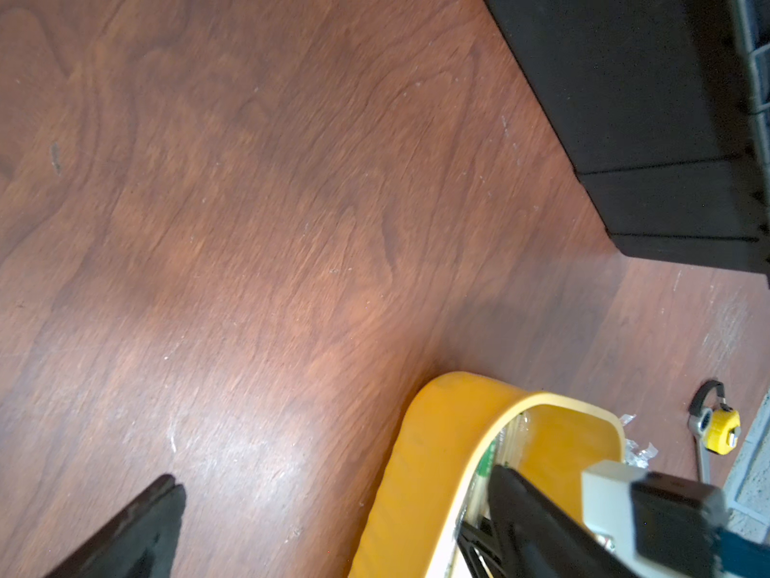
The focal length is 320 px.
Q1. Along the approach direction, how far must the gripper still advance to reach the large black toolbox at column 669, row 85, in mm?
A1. 124

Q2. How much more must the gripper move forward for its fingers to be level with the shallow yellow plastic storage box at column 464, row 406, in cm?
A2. 6.9

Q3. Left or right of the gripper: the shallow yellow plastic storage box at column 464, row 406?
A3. right

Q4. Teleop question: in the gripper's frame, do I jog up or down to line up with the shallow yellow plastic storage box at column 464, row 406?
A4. down

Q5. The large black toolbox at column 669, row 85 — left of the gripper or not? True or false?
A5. False

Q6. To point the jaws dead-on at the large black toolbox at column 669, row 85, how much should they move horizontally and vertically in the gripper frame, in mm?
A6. right by 163, then up by 102

